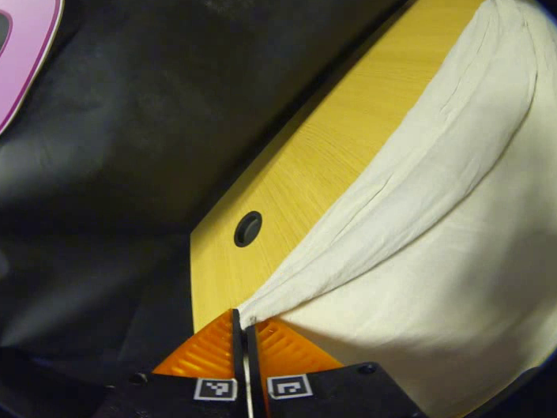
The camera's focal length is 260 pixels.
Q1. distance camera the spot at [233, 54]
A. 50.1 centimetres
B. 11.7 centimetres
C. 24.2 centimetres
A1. C

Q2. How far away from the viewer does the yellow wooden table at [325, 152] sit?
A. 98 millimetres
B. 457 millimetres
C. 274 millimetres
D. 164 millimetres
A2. C

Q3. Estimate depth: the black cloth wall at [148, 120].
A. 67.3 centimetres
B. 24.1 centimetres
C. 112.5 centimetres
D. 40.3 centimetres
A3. B

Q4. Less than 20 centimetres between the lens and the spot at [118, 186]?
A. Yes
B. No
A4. B

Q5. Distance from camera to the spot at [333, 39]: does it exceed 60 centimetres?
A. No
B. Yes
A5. A

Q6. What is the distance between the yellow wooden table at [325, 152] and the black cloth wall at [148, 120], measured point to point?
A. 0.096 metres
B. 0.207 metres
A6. B

